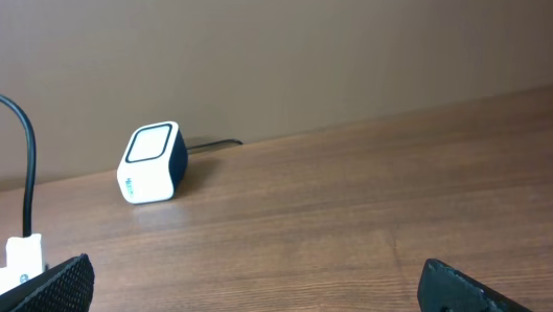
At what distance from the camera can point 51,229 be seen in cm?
51.5

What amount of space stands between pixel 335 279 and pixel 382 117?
368 millimetres

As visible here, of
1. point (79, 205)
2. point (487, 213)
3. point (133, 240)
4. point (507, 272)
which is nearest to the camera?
point (507, 272)

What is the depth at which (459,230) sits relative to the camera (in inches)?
13.43

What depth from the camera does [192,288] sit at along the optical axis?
0.347 meters

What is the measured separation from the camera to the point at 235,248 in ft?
1.269

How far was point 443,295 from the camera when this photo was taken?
8.6 centimetres

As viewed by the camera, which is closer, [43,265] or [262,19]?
[43,265]

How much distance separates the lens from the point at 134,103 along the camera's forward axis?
0.612 metres

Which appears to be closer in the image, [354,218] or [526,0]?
[354,218]

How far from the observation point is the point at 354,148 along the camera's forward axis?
0.535 m

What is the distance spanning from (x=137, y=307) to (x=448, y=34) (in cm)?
57.6

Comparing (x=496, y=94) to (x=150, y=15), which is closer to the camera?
(x=150, y=15)

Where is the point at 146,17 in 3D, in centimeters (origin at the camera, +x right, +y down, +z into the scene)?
(-21.3, -22.8, 53.9)

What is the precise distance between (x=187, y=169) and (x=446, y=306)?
1.812 ft

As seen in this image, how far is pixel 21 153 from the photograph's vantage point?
669mm

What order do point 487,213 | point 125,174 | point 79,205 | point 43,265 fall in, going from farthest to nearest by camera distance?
point 79,205
point 125,174
point 487,213
point 43,265

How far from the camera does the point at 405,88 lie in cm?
58.7

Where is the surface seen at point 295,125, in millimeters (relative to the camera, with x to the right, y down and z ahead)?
(34, -57, 626)

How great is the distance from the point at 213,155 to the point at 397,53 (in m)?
0.362

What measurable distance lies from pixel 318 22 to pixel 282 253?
0.366 m

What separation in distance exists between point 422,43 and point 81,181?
679 millimetres

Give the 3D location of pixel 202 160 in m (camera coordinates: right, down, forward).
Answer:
(-0.137, 0.008, 0.617)
